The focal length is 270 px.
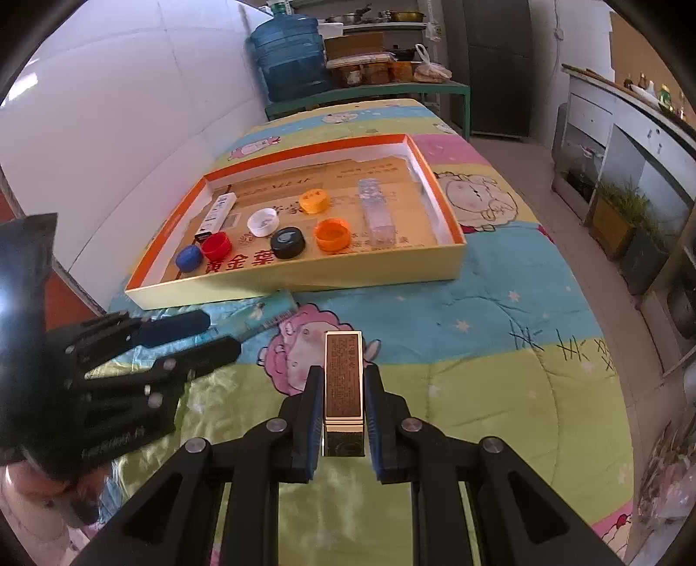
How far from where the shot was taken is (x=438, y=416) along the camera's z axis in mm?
131

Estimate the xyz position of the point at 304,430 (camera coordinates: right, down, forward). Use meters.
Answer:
(-0.013, 0.041, 0.079)

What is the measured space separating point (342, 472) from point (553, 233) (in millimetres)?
1286

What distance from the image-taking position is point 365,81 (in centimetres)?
79.5

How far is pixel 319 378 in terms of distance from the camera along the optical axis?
0.364 ft

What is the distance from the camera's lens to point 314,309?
0.187 meters

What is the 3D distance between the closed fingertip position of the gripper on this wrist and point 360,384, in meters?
0.015

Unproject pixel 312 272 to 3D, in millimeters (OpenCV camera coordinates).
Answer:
(-22, -22, 180)

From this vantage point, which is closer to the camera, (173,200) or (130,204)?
(130,204)

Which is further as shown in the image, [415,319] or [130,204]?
[130,204]

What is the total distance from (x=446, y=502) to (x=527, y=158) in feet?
6.857

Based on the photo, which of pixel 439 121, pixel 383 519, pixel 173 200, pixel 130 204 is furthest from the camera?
pixel 439 121

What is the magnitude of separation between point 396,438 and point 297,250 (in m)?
0.179

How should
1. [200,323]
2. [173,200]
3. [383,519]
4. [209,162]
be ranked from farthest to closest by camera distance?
[209,162] → [173,200] → [200,323] → [383,519]

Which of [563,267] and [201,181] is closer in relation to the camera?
[563,267]

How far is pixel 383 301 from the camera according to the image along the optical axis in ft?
0.594

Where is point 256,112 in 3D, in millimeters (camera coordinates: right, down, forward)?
(-316, -688, 741)

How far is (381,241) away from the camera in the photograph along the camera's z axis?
208mm

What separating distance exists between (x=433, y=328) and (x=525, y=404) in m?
0.077

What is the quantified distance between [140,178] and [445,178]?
45.0cm

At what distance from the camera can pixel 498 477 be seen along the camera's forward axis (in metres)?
0.051

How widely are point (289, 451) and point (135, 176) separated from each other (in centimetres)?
45.5

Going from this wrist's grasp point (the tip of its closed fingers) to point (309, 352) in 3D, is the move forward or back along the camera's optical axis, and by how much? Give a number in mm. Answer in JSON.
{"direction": "forward", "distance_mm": 39}

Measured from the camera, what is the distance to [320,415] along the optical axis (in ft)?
0.321

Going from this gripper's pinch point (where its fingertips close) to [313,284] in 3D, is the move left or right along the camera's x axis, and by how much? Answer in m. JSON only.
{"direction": "left", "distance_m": 0.023}

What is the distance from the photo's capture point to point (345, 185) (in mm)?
279

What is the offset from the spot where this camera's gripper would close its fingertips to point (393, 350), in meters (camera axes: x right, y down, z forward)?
(0.029, -0.008, 0.031)
